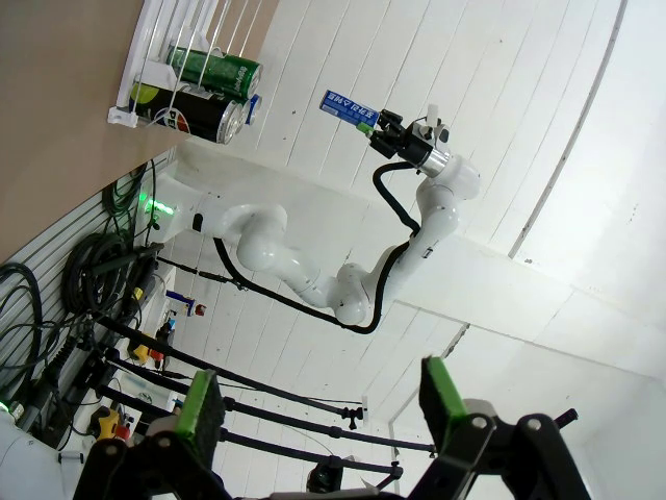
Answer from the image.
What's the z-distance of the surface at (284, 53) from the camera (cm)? 180.6 cm
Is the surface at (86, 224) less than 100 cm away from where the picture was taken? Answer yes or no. Yes
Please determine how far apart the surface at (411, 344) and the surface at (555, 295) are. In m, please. 1.181 m
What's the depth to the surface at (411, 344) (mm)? 2723 mm
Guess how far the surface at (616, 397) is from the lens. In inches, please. 126.7 in
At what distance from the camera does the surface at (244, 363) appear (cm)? 277.8 cm
